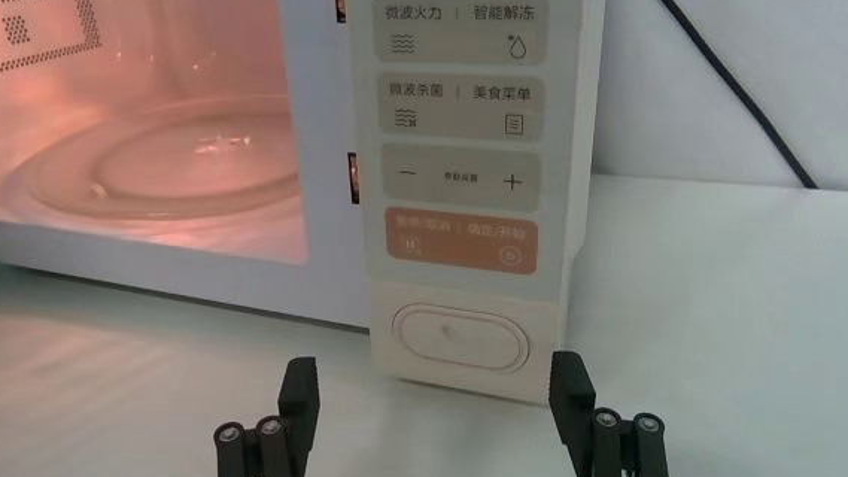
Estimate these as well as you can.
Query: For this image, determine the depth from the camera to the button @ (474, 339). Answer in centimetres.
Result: 24.6
